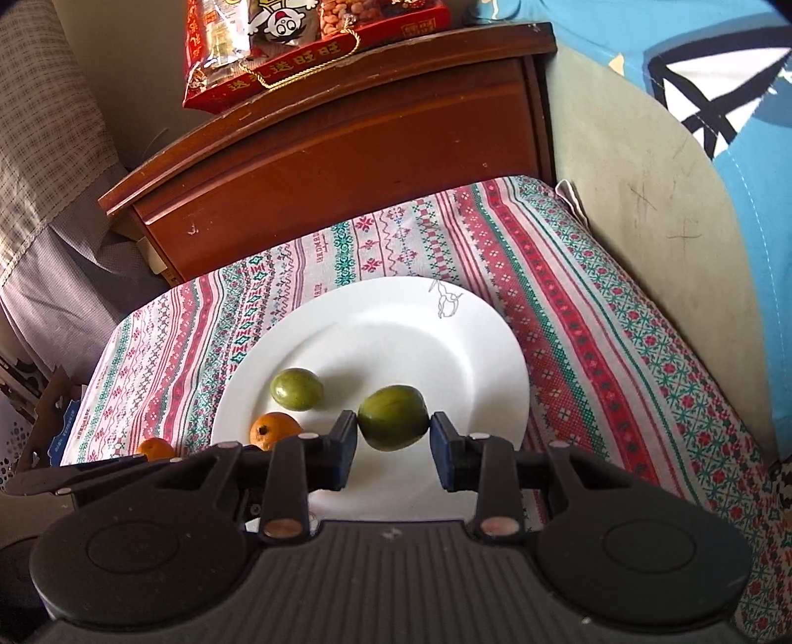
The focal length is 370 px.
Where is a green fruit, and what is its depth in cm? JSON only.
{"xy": [391, 419], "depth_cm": 13.7}
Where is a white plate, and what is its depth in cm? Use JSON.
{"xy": [424, 334], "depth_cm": 24.1}
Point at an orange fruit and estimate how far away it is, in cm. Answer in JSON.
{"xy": [271, 428], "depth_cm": 19.5}
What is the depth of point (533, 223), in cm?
28.5
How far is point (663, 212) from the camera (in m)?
0.17
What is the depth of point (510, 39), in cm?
22.0
